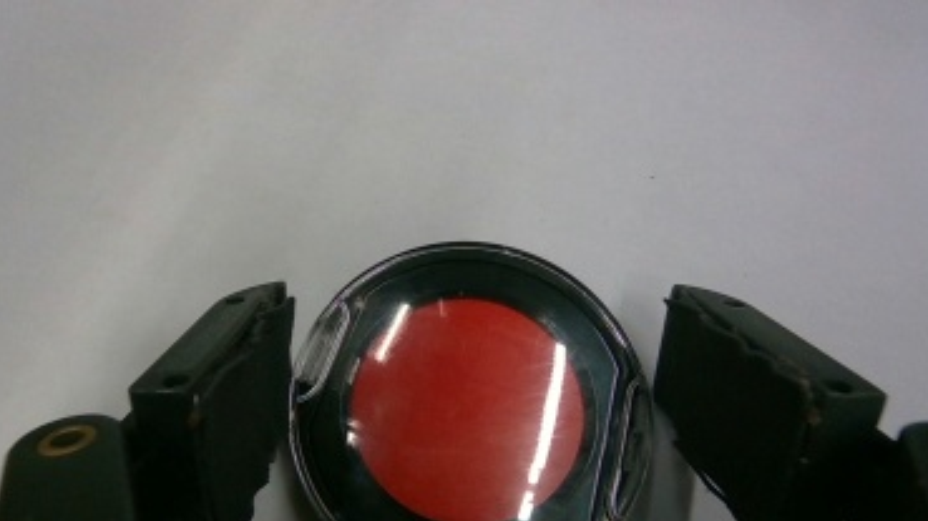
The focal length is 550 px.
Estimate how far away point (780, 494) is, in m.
0.063
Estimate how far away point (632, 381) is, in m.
0.086
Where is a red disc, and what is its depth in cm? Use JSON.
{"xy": [466, 401], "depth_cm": 8.3}
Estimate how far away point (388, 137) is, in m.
0.128
